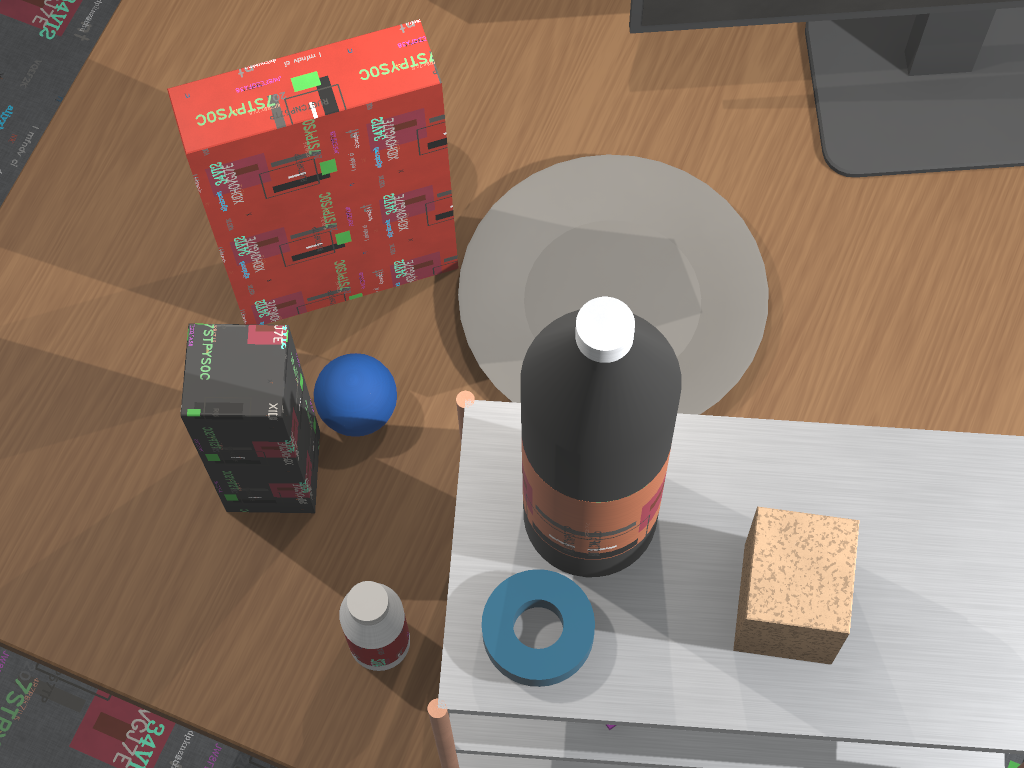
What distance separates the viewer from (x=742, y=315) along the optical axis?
1.617m

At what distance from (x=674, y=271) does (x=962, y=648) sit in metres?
0.498

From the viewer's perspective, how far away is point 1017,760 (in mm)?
2421

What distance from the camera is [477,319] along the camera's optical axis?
1616 millimetres

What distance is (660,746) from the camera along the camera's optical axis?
1.359 metres

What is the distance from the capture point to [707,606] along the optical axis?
126.1 cm

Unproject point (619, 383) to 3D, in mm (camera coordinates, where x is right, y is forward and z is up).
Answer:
(56, 1021, 0)

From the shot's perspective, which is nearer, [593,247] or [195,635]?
[195,635]

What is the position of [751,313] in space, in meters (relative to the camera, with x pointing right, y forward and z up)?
(0.197, 1.615, 0.058)

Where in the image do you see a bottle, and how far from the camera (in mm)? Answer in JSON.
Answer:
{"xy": [375, 626], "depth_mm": 1436}

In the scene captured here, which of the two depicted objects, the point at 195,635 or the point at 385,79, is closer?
the point at 385,79

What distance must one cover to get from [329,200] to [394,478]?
0.245 meters

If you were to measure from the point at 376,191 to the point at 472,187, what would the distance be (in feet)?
0.689

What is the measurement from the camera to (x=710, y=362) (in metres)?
1.605

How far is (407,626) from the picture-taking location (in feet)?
4.935

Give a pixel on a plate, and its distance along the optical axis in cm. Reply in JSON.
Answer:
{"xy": [623, 254], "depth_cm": 165.0}

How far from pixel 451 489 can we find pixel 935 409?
1.310 ft

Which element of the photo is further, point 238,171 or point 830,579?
point 238,171

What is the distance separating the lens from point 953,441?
4.266 feet
